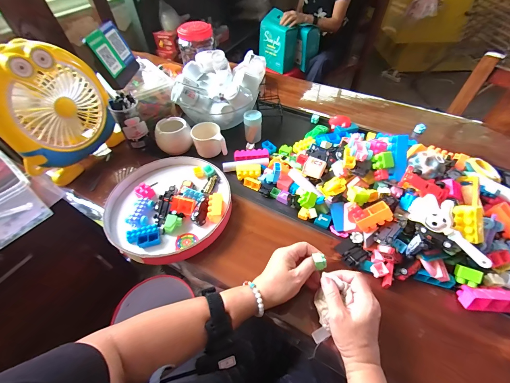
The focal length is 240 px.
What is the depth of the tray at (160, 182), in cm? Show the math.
Opposite edges: (104, 210), (231, 210)
True size ≈ 27.2 cm
Apparent size = 231 - 104 = 127 px
Depth = focal length × true size / apparent size = 240 × 27.2 / 127 = 51.4 cm
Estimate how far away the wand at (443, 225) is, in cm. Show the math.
Opposite edges: (408, 207), (492, 262)
True size ≈ 16.2 cm
Apparent size = √((492 - 408)² + (262 - 207)²) = 100 px
Depth = focal length × true size / apparent size = 240 × 16.2 / 100 = 38.9 cm
